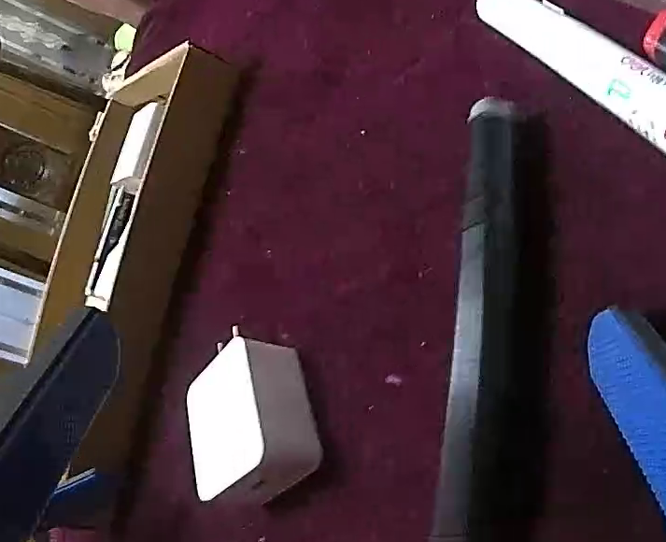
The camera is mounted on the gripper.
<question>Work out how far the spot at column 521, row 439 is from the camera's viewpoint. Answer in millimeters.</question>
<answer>128</answer>
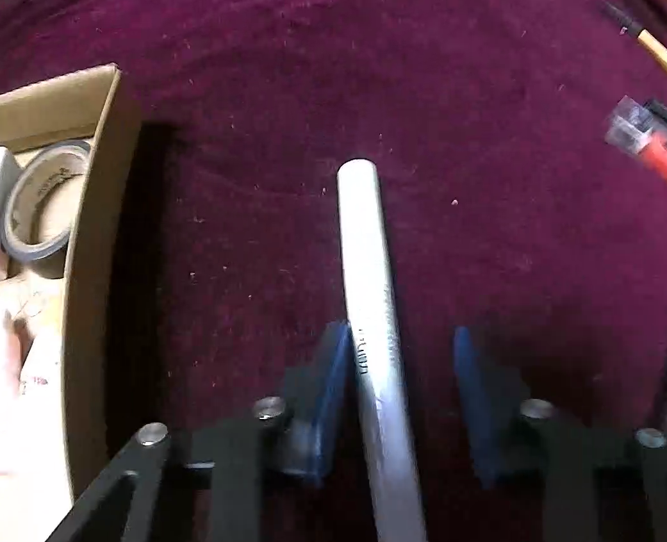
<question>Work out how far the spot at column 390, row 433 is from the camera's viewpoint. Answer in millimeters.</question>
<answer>110</answer>
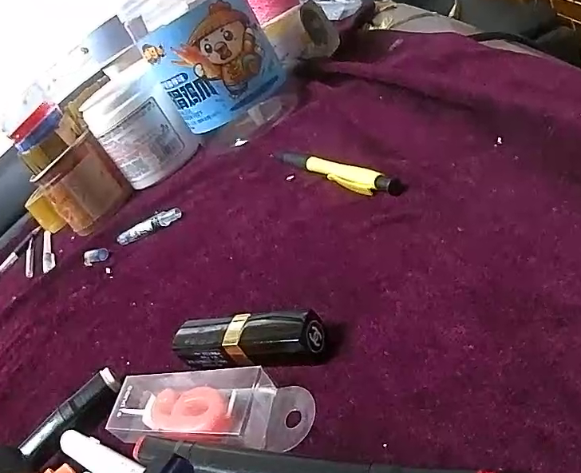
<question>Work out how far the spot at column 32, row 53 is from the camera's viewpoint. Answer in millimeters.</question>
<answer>1496</answer>
